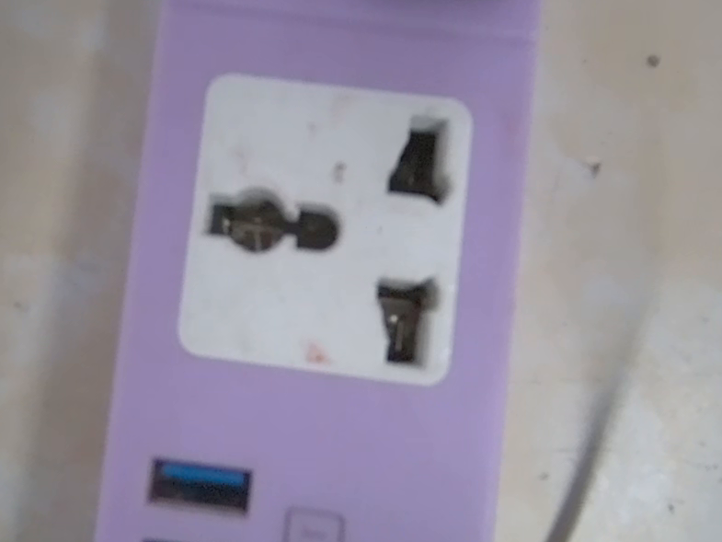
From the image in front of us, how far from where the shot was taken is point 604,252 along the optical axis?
10.8 centimetres

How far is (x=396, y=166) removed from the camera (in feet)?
0.243

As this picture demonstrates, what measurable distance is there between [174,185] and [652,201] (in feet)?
0.255

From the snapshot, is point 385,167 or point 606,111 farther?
point 606,111

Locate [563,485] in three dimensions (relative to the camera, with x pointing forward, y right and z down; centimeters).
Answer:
(10.4, 3.0, 3.1)

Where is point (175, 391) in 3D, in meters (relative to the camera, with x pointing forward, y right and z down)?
(0.068, -0.021, 0.013)

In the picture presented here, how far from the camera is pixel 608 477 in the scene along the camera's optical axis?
106mm

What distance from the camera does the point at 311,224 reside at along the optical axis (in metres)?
0.072

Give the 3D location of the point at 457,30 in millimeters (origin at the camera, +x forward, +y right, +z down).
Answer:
(75, 10, -26)

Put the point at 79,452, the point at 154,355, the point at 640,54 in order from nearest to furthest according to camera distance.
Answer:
1. the point at 154,355
2. the point at 79,452
3. the point at 640,54

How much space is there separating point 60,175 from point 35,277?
16 millimetres

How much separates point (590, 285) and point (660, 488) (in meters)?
0.031

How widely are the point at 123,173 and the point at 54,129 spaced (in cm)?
1.3

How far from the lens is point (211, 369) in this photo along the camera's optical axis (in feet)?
0.224

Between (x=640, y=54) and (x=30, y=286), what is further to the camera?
(x=640, y=54)

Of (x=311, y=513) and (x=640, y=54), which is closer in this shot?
(x=311, y=513)

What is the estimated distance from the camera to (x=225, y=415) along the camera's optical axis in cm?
6.8

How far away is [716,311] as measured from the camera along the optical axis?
111mm

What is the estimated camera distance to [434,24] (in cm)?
7.4

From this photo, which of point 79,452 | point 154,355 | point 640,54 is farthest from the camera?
point 640,54

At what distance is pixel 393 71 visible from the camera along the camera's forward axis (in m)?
0.073
